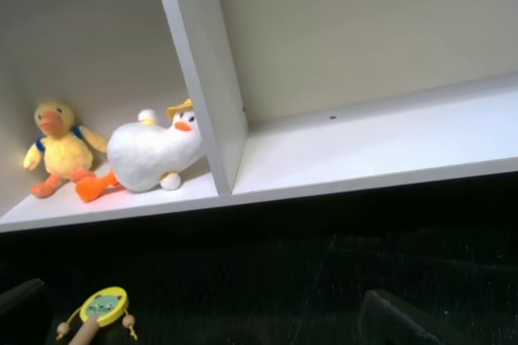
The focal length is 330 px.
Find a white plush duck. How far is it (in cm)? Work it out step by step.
Location: (153, 151)
Opposite edges: (129, 123), (145, 190)
Apparent size = sqrt((145 - 129)^2 + (190 - 123)^2) = 69 px
True size ≈ 6.6 cm
Depth = focal length * true size / apparent size = 330 * 6.6 / 69 = 31.6 cm
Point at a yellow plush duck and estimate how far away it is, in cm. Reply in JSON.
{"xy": [69, 156], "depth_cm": 39.5}
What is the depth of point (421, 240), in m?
0.28
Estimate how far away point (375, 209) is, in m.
0.33
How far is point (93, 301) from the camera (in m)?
0.34
